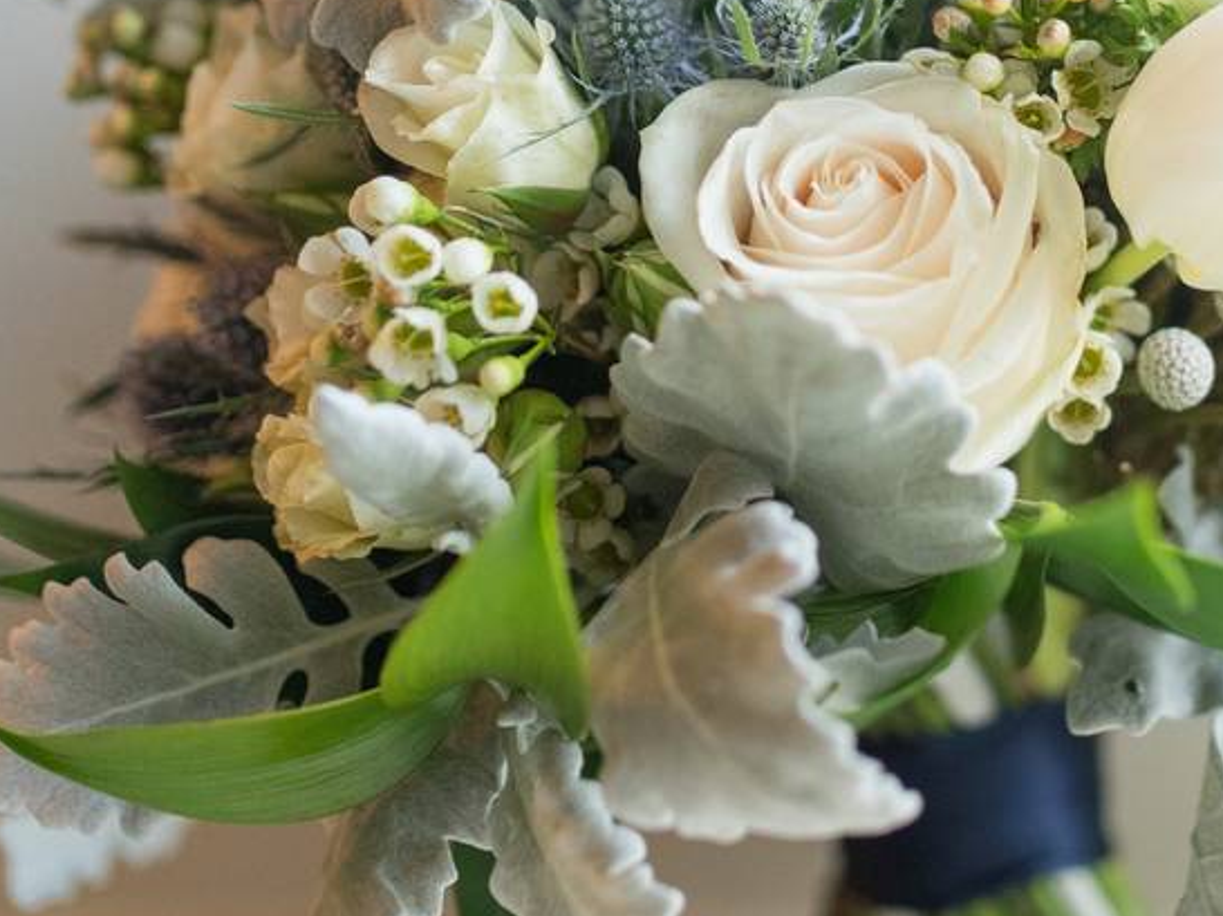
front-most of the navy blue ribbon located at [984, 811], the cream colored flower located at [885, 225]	The cream colored flower.
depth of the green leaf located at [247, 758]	37.7 centimetres.
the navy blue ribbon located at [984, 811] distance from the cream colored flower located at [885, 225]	18.4 centimetres.
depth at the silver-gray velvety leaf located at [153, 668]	40.5 centimetres.
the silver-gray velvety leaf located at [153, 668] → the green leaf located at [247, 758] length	3.6 centimetres.
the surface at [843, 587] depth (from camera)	40.5 centimetres.
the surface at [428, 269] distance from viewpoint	38.5 centimetres.
